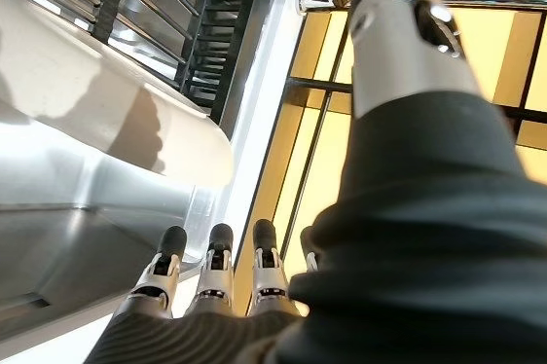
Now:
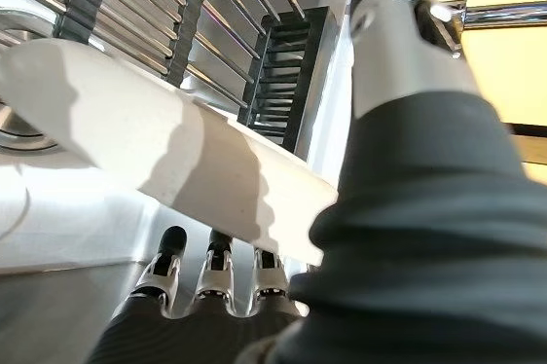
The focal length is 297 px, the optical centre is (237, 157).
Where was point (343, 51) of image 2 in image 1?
[276, 15]
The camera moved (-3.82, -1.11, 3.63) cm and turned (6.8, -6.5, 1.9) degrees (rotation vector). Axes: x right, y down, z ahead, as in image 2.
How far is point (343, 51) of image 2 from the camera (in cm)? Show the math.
In image 1: (276, 15)
Lens distortion: small
With the camera's turn undone = (276, 15) rotated by (-6.8, 6.5, -1.9) degrees = (304, 52)
Shift in x = 304 − 343 = -39 px
Pixels from centre = 304 − 237 = 67 px
Depth = (focal length × move right − pixels from centre × move ahead) / shift = (297 × (-3.82) − 67 × 3.63) / (-39) = (-1134.54 − 243.21) / (-39) = -1377.75 / (-39) = 35.3 cm
